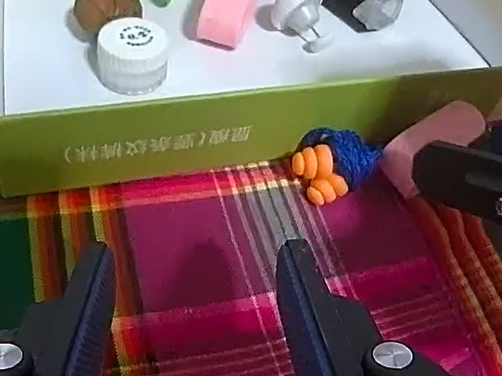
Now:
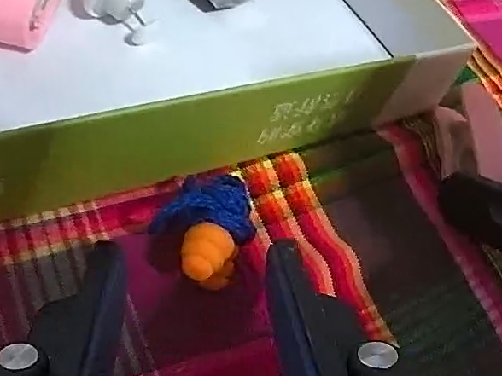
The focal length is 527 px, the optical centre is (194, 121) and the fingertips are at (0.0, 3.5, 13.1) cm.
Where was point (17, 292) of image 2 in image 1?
[242, 213]
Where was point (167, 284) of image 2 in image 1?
[356, 213]
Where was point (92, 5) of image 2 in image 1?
[280, 19]
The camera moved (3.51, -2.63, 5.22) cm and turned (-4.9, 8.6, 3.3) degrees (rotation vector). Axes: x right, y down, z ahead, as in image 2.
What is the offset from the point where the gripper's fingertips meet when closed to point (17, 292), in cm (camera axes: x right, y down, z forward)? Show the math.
In image 1: (242, 213)
Lens distortion: too large to triangulate
Depth ≈ 11.9 cm
Right of the camera ≈ -4.3 cm
Down from the camera ≈ 4.2 cm
Offset = (right, down, depth) - fingertips = (-4.3, 4.2, 11.9) - (0.0, 3.5, 13.1) = (-4.3, 0.7, -1.2) cm
Is that point where the fingertips would close? maybe
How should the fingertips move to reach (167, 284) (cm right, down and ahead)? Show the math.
In image 1: (356, 213)
Lens distortion: small
Without the rotation = (356, 213) rotated by (4.9, -8.6, -3.3) degrees = (275, 158)
Shift in y = 158 - 284 = -126 px
Pixels from centre = 158 - 121 = 37 px
Depth = (focal length * move down - pixels from centre * move ahead) / shift = (527 * (-2.63) - 37 * 5.22) / (-126) = (-1386.01 - 193.14) / (-126) = -1579.15 / (-126) = 12.5 cm
Right of the camera = (x - centre x) * depth / focal length = (167 - 194) * 12.5 / 527 = -0.6 cm
Down from the camera = (y - centre y) * depth / focal length = (284 - 121) * 12.5 / 527 = 3.9 cm
Offset = (right, down, depth) - fingertips = (-0.6, 3.9, 12.5) - (0.0, 3.5, 13.1) = (-0.6, 0.4, -0.6) cm
Is that point where the fingertips would close? yes
